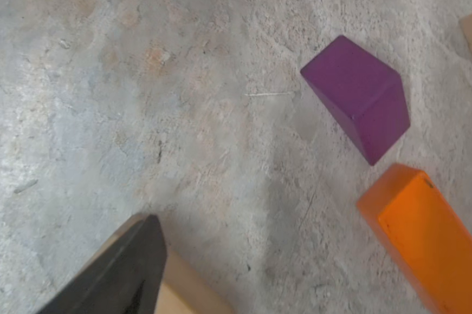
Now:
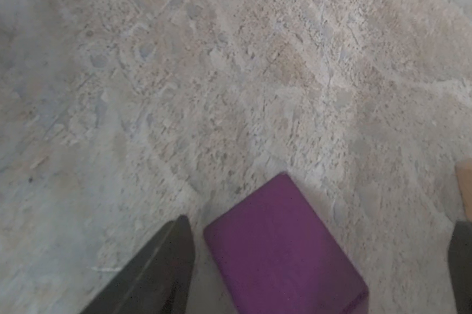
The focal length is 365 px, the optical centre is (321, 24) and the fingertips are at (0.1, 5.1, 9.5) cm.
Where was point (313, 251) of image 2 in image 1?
[365, 65]
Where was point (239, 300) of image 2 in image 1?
[326, 101]
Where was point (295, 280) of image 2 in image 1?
[356, 79]
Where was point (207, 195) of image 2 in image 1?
[297, 52]
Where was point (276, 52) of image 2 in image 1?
out of view
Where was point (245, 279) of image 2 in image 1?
[328, 83]
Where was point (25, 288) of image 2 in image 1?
[215, 105]
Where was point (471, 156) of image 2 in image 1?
[469, 13]
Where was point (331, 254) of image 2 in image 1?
[376, 64]
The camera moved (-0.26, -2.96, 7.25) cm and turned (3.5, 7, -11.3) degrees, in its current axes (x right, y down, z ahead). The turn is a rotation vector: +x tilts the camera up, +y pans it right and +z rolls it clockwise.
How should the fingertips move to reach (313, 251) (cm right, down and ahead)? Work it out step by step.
Match in image 1: (365, 65)
Lens distortion: small
Without the rotation = (365, 65) rotated by (-3.5, -7, 11.3) degrees = (310, 91)
Parallax in y = 91 - 251 = -160 px
Pixels from centre = 91 - 24 = 67 px
Depth = (focal length × move down - pixels from centre × move ahead) / parallax = (365 × (-2.96) - 67 × 7.25) / (-160) = (-1080.4 - 485.75) / (-160) = -1566.15 / (-160) = 9.8 cm
Right of the camera ≈ -0.2 cm
Down from the camera ≈ 5.7 cm
From the fingertips = (right, down, depth) - fingertips = (-0.2, 5.7, 9.8) - (0.1, 5.1, 9.5) = (-0.3, 0.6, 0.3) cm
Between the fingers? yes
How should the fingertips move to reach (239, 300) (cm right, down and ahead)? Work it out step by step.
Match in image 1: (326, 101)
Lens distortion: small
Without the rotation = (326, 101) rotated by (-3.5, -7, 11.3) degrees = (263, 120)
Parallax in y = 120 - 300 = -180 px
Pixels from centre = 120 - 24 = 96 px
Depth = (focal length × move down - pixels from centre × move ahead) / parallax = (365 × (-2.96) - 96 × 7.25) / (-180) = (-1080.4 - 696) / (-180) = -1776.4 / (-180) = 9.9 cm
Right of the camera ≈ -2.2 cm
Down from the camera ≈ 7.0 cm
From the fingertips = (right, down, depth) - fingertips = (-2.2, 7.0, 9.9) - (0.1, 5.1, 9.5) = (-2.3, 1.9, 0.4) cm
Between the fingers? no
